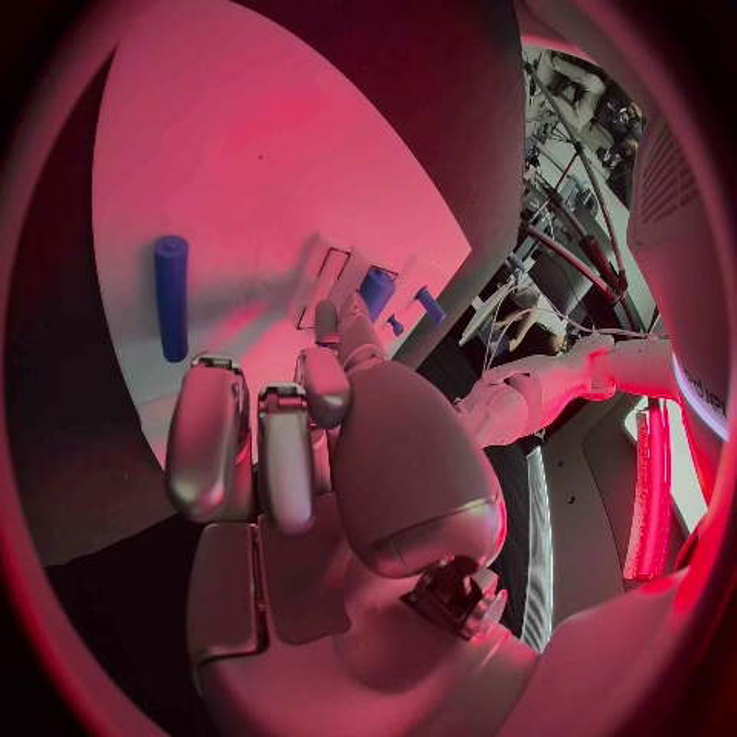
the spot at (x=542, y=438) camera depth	91 in
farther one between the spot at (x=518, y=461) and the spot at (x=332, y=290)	the spot at (x=518, y=461)
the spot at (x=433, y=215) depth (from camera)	6 in
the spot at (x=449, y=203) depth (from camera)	6 in
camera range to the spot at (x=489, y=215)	10 in
